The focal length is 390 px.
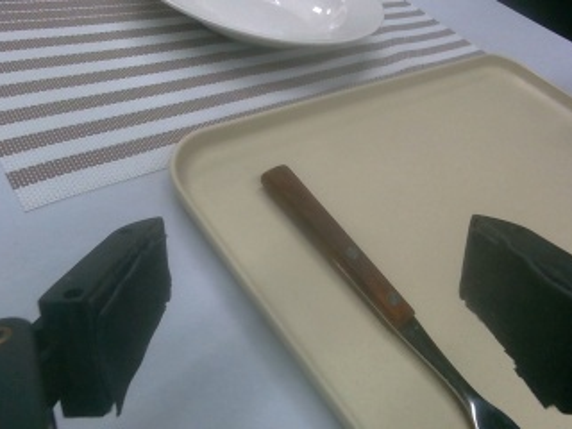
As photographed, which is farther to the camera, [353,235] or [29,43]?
[29,43]

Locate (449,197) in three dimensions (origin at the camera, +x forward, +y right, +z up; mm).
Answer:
(244, 102, 11)

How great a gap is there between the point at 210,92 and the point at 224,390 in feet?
0.612

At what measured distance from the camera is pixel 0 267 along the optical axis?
150 mm

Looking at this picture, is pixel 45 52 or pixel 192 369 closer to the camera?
pixel 192 369

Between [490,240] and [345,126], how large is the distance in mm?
190

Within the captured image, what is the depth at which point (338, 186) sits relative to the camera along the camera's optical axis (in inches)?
8.85

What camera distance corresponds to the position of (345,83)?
307mm

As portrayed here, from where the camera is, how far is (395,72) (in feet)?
1.115

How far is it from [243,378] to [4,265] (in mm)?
105

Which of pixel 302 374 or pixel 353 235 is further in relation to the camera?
pixel 353 235

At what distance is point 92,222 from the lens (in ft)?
0.569

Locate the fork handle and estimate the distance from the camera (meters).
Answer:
(336, 249), 0.186 meters

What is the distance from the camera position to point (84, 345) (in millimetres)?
63

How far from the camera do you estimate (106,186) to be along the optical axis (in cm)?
18.7

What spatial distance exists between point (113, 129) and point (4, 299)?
10.6 cm

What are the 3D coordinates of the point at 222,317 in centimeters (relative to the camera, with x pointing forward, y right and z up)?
(16.1, -2.7, -4.3)

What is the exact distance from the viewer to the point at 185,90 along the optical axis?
249mm
